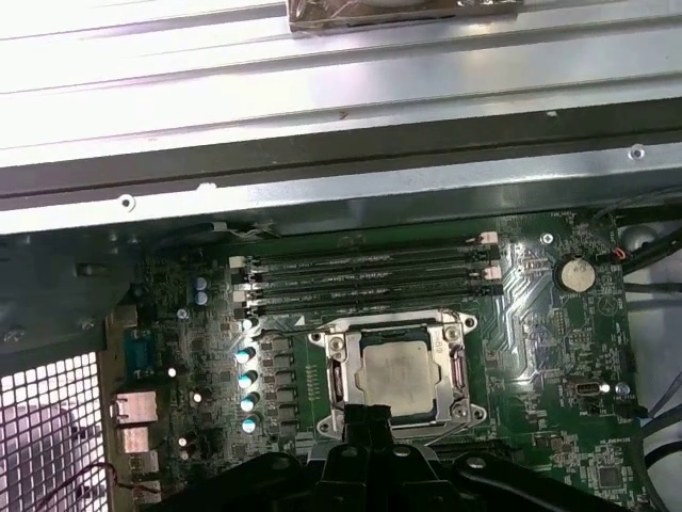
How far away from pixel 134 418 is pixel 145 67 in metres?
0.233

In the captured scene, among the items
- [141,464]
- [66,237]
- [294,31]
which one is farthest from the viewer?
[294,31]

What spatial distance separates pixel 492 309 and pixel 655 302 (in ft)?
0.361

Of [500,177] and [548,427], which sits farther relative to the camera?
[548,427]

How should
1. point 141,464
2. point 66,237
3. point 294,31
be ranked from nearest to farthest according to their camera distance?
1. point 66,237
2. point 141,464
3. point 294,31

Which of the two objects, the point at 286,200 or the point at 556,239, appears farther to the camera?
the point at 556,239

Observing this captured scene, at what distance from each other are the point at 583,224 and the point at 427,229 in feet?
0.315

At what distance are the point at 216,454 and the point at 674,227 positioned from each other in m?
0.323

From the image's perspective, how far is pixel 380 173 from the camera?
11.3 centimetres

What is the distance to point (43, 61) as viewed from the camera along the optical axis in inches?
11.67

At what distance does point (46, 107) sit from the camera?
0.970 ft

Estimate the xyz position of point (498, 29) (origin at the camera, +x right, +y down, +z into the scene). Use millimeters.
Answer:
(110, -159, 287)

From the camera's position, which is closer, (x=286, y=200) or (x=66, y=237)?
(x=286, y=200)

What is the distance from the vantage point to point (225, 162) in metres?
0.114

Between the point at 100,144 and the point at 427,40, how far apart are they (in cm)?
23.9

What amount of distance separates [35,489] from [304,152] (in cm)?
18.7

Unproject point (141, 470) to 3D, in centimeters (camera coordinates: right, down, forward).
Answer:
(-11.6, 12.3, 24.6)

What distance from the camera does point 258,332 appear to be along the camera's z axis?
0.859ft

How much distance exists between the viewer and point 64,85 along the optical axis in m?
0.296

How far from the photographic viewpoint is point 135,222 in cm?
11.9

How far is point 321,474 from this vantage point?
0.109 metres

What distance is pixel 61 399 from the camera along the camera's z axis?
0.651 feet

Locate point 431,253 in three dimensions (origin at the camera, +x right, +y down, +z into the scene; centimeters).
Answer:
(5.6, -0.4, 25.8)
